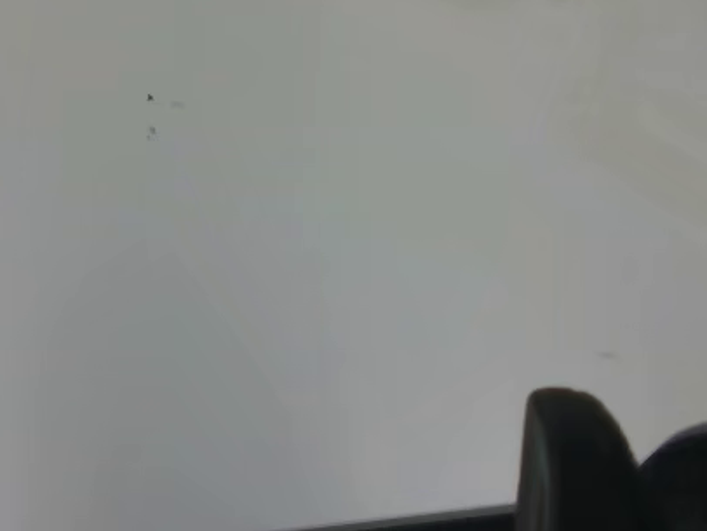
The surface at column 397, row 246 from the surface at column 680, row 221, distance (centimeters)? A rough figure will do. 14 cm
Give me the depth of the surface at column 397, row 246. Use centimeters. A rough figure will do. 53 cm
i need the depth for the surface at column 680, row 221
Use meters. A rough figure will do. 0.53 m
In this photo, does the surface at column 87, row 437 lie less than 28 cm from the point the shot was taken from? No
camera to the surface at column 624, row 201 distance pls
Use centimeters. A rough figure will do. 54 cm
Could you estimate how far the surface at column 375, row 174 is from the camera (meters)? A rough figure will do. 0.55 m
